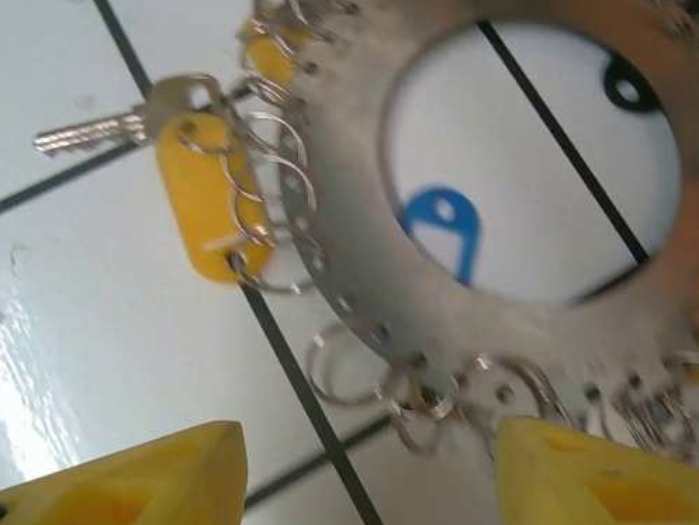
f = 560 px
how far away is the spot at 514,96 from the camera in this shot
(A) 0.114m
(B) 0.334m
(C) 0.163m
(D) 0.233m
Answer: (C) 0.163m
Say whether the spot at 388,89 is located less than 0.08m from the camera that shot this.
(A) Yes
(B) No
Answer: (B) No
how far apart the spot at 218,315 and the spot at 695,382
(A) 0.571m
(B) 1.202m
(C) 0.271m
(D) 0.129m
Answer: (D) 0.129m
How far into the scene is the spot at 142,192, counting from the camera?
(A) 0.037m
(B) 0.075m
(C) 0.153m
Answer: (C) 0.153m
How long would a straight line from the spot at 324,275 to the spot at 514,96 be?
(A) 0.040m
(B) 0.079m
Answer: (B) 0.079m
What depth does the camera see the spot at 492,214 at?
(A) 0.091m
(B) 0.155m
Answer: (B) 0.155m
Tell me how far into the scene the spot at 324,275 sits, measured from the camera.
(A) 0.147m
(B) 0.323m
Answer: (A) 0.147m
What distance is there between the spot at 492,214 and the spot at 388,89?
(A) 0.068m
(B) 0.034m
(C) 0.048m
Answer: (C) 0.048m
